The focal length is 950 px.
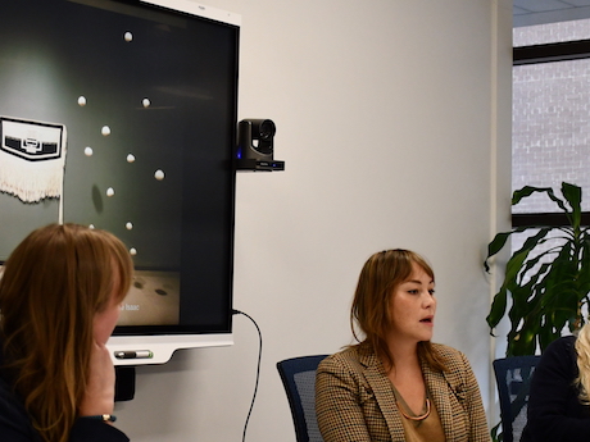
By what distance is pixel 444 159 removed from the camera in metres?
5.47

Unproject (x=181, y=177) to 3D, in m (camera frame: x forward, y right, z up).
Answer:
(3.55, -0.43, 0.16)

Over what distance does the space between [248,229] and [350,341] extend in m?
0.96

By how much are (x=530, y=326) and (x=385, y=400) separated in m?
2.77

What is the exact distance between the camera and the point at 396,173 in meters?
5.09

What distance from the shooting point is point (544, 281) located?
5.44 metres

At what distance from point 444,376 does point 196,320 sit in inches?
41.7

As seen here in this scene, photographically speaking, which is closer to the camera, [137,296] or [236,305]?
[137,296]

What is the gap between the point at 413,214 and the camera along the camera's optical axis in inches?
204

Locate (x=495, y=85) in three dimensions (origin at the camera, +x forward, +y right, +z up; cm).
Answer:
(595, 124, 84)

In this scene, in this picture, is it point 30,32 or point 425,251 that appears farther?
point 425,251

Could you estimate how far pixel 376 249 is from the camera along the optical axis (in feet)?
16.1

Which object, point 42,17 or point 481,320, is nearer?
point 42,17

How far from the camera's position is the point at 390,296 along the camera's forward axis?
2.93 meters

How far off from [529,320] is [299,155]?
179 centimetres

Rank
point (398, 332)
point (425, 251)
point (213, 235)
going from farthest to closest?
point (425, 251), point (213, 235), point (398, 332)

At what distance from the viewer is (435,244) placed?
17.6 feet

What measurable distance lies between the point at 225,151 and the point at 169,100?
1.08ft

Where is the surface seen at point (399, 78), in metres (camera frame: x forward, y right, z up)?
(5.15, 0.56, 0.77)

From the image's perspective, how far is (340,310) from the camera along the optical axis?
15.4ft

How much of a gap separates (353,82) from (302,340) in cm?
133

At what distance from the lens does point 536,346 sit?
539 cm

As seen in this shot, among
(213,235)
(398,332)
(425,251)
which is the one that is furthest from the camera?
(425,251)
